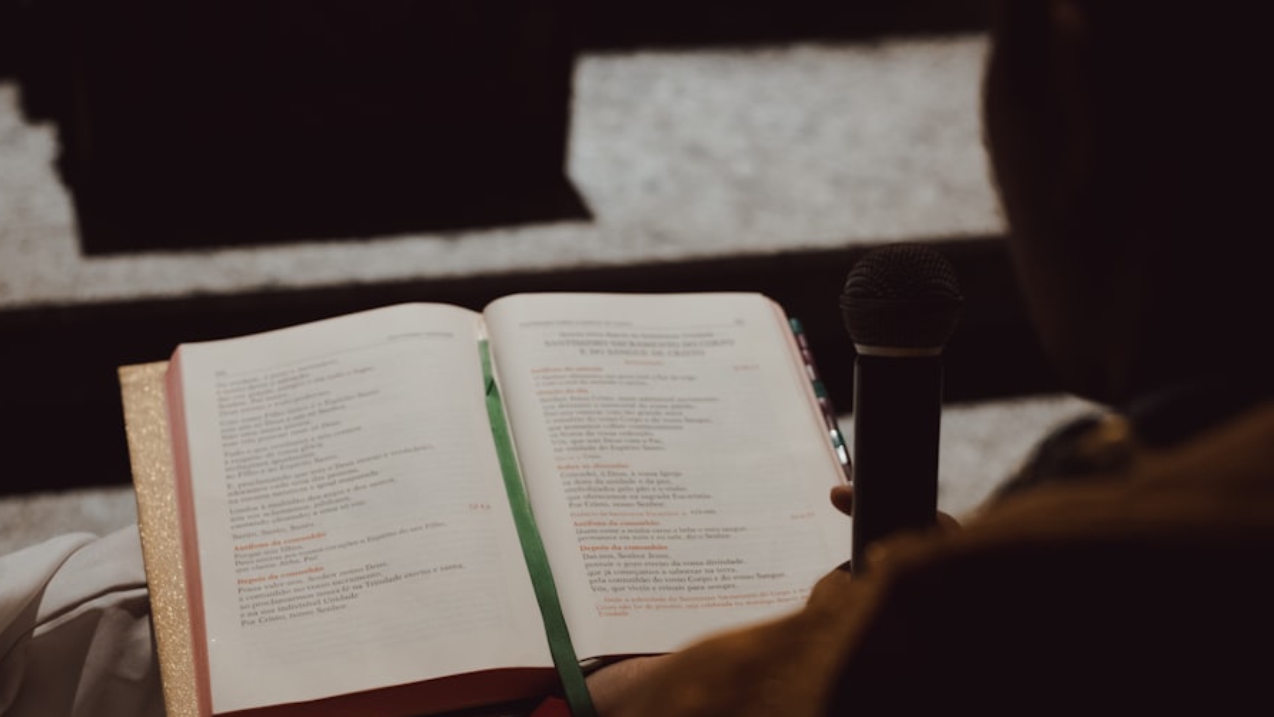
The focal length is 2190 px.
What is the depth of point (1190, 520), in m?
0.708
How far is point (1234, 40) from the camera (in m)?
0.758
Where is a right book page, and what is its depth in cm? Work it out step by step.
Location: (668, 460)
Opposite edges: (576, 294), (757, 620)
Apparent size = sqrt((757 - 576)^2 + (620 - 294)^2) = 373 px
True size ≈ 20.0 cm
Depth = focal length * true size / apparent size = 2190 * 20.0 / 373 = 117.4 cm
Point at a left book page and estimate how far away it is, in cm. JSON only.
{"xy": [346, 527], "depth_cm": 113.1}
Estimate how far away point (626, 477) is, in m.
1.164
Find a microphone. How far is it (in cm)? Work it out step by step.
Location: (895, 385)
Opposite edges: (861, 571), (907, 242)
Apparent size = sqrt((907 - 861)^2 + (571 - 242)^2) = 332 px
True size ≈ 14.9 cm
Depth = focal length * true size / apparent size = 2190 * 14.9 / 332 = 98.3 cm
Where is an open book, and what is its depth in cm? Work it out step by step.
Location: (469, 505)
Opposite edges: (149, 574), (835, 425)
Apparent size = sqrt((835 - 149)^2 + (574 - 425)^2) = 702 px
True size ≈ 36.9 cm
Depth = focal length * true size / apparent size = 2190 * 36.9 / 702 = 115.1 cm
